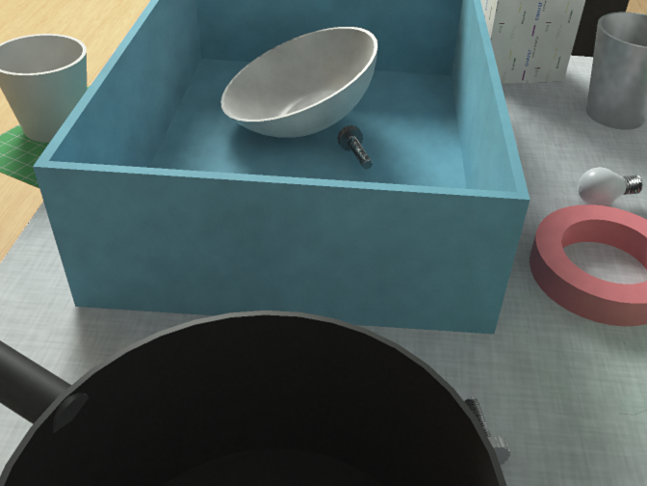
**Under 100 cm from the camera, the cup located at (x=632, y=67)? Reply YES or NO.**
YES

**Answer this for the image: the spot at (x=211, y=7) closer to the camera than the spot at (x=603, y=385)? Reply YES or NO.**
NO

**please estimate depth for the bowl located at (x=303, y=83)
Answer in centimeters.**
72

